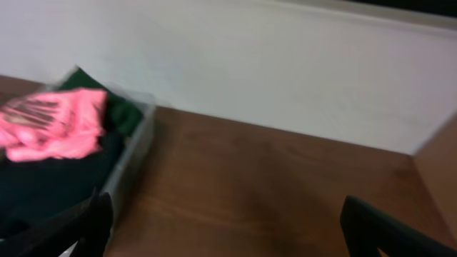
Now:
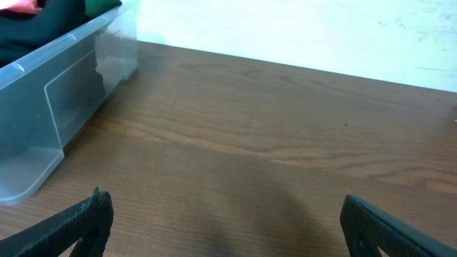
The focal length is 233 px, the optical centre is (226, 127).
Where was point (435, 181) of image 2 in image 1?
hidden
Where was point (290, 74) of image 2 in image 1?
[270, 140]
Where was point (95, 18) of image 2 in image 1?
[129, 140]
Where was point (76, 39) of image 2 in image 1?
[122, 168]
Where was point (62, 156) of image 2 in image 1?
[111, 231]
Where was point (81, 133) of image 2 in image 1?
[120, 210]
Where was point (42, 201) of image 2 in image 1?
out of view
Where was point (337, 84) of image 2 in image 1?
[306, 150]
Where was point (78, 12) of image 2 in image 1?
[120, 145]
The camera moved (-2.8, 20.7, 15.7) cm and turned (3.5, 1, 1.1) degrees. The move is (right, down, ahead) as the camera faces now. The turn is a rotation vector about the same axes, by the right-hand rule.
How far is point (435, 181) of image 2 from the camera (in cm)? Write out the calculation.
In image 1: hidden, so can't triangulate
Depth by eye ≈ 33.2 cm
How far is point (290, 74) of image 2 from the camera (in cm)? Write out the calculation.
In image 1: (270, 140)
Lens distortion: small
Without the rotation = (270, 140) rotated by (-3.5, -1, -1.1) degrees = (266, 153)
Disparity in y = 153 - 74 = 79 px
Pixels from centre = 153 - 127 = 26 px
Depth = (focal length · move down - pixels from centre · move ahead) / disparity = (233 · 20.7 - 26 · 15.7) / 79 = (4823.1 - 408.2) / 79 = 4414.9 / 79 = 55.9 cm
